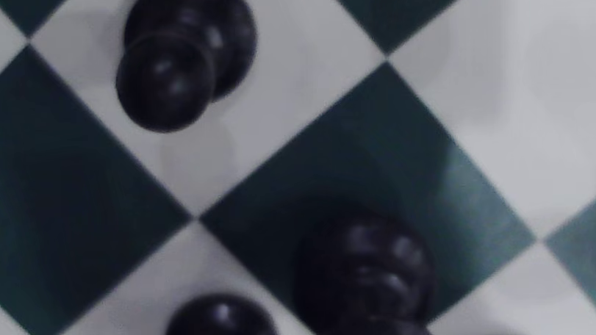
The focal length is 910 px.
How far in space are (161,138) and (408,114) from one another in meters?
0.036

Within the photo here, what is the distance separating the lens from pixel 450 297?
0.454 ft

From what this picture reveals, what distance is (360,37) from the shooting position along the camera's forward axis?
126 mm

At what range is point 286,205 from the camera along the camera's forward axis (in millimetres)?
134

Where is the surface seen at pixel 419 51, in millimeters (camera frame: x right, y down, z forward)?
(17, -16, 126)

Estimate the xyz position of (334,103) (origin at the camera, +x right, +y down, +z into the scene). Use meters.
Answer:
(0.005, -0.009, 0.129)

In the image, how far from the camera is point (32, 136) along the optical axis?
0.432ft

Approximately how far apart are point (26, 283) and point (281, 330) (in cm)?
4.2

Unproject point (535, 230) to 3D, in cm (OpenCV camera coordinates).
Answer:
(3.6, 0.9, 13.4)

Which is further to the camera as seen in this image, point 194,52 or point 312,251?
point 312,251

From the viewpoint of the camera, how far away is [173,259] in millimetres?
138

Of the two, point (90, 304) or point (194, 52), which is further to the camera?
point (90, 304)

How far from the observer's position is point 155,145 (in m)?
0.132

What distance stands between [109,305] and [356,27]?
58 mm

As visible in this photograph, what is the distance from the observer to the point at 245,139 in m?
0.131

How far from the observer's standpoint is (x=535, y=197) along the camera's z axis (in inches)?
5.22

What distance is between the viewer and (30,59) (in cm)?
12.8

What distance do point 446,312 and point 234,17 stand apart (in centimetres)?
5.7

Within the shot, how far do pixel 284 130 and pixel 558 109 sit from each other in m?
0.040

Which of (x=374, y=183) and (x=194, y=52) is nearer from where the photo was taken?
(x=194, y=52)
